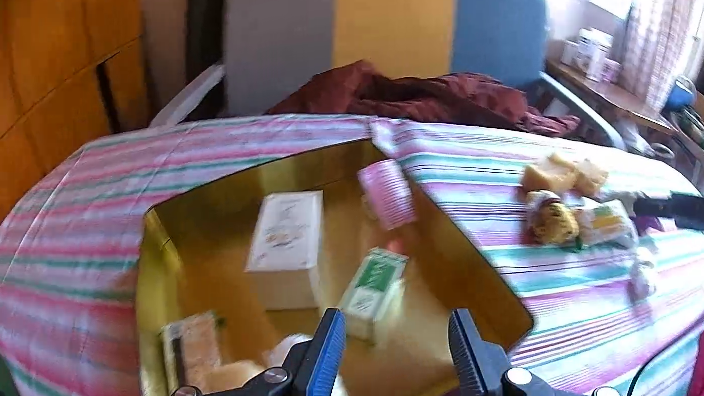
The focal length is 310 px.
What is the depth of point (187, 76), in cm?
84.6
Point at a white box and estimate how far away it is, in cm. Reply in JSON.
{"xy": [287, 235], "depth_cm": 23.8}
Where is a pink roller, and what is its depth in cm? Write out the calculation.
Location: (387, 197)
Edge pixels: (374, 163), (402, 225)
Size in the image = sqrt((402 - 374)**2 + (225 - 163)**2) = 68 px
True size ~ 6.4 cm
Depth = focal length * true size / size in the image = 310 * 6.4 / 68 = 29.2 cm
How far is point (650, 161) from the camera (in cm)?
59.8
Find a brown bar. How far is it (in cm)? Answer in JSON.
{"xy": [199, 346], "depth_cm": 19.2}
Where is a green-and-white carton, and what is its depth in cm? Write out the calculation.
Location: (375, 285)
Edge pixels: (351, 336), (388, 250)
Size in the image = sqrt((388 - 351)**2 + (336 - 250)**2) = 94 px
True size ~ 7.6 cm
Depth = focal length * true size / size in the image = 310 * 7.6 / 94 = 25.1 cm
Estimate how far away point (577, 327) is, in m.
0.256
